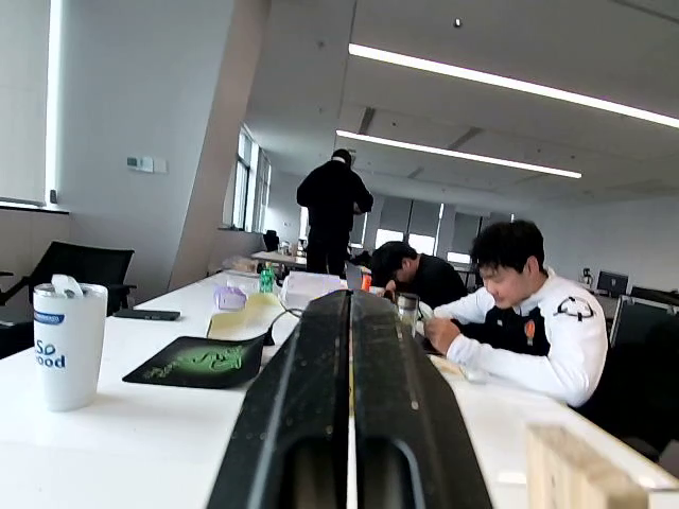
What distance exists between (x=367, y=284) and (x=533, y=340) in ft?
2.297

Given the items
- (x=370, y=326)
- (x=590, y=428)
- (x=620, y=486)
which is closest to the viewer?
(x=370, y=326)

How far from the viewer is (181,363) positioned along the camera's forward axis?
66.2 centimetres

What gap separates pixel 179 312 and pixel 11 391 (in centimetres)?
50.7

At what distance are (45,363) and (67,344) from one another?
0.039 m

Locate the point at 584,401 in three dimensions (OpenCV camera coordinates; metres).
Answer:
(0.557, 0.290, 0.755)

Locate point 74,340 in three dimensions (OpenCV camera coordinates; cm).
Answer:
(-38.0, 8.8, 45.0)

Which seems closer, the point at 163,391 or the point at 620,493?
the point at 620,493

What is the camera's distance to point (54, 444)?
1.266 feet

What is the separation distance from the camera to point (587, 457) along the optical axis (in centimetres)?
10.5

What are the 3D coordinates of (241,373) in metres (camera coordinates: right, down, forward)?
(-0.204, 0.187, 0.623)

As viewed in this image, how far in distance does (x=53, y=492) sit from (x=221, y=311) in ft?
2.608

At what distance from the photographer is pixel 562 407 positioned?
72.6 cm

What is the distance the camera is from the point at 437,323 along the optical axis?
0.984 m

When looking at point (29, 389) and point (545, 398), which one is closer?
point (29, 389)

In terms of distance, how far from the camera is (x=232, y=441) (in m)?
0.053

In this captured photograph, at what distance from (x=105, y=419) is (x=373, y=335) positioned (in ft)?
1.799

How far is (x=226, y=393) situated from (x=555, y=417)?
65.8 cm

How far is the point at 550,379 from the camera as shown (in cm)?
78.1

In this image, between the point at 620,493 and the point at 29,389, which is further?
the point at 29,389

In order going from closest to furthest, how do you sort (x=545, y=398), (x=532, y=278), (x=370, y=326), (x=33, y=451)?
(x=370, y=326) → (x=33, y=451) → (x=545, y=398) → (x=532, y=278)

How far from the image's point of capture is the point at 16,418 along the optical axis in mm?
419

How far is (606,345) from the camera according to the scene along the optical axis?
0.841m
